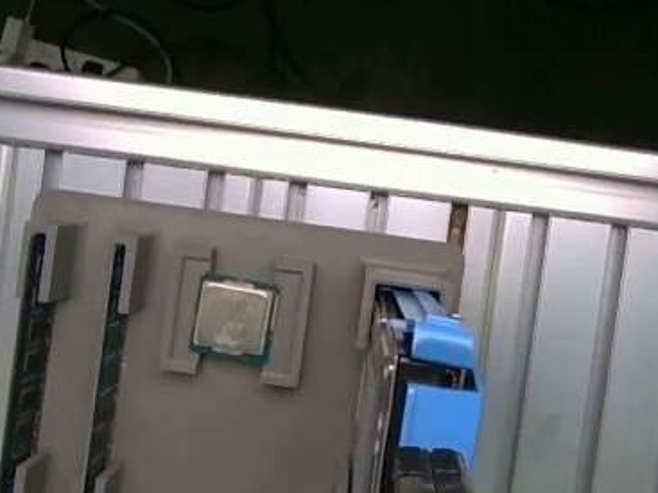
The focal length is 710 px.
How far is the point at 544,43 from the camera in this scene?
113.6 centimetres

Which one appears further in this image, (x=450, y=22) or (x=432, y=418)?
(x=450, y=22)

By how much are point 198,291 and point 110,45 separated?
96.5cm

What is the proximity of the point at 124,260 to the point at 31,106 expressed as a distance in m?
0.09

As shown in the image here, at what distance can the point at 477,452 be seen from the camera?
349mm

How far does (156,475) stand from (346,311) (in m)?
0.12

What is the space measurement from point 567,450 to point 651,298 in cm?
8.6

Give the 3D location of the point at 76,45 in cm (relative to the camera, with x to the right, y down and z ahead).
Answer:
(-41.5, -33.2, 118.4)

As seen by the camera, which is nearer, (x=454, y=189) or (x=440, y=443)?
(x=440, y=443)

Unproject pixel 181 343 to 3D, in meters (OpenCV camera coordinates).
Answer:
(-0.067, 0.044, 0.335)

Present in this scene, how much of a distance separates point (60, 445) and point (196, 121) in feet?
0.55

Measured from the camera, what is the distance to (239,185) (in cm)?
34.6

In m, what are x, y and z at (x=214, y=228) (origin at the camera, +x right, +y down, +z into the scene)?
(-0.053, -0.009, 0.340)

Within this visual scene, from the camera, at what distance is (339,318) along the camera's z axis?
33.8cm

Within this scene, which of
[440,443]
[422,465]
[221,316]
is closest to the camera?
[422,465]

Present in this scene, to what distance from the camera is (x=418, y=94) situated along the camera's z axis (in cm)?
115.3

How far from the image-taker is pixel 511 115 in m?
1.15

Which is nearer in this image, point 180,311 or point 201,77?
point 180,311

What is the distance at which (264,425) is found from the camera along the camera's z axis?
0.34m

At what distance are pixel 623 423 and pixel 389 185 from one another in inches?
6.50

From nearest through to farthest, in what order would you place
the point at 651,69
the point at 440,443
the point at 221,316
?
the point at 440,443, the point at 221,316, the point at 651,69

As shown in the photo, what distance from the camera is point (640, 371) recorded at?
34.2 cm

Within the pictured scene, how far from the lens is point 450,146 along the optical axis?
33.8cm
